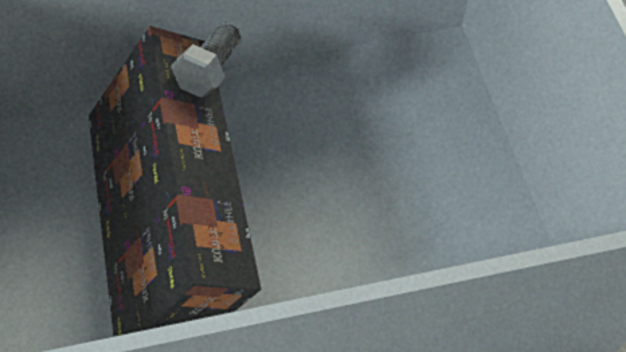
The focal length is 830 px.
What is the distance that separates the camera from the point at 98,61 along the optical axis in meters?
0.544

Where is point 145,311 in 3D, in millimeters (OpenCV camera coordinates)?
(-88, 71, 430)

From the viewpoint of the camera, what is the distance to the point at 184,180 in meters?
0.428

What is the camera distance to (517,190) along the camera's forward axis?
0.532 m

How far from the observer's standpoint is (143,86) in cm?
47.3

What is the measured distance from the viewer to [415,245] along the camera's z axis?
512 mm

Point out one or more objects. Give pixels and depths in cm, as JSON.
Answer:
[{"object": "bolt", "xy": [206, 61], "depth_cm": 44.6}, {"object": "box", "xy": [168, 195], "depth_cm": 42.8}]

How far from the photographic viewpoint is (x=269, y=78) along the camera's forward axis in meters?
0.578

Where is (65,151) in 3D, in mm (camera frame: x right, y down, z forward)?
(-165, -17, 548)

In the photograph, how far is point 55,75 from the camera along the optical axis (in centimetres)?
54.7

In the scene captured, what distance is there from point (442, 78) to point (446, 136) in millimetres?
48

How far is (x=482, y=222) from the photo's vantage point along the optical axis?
0.520m
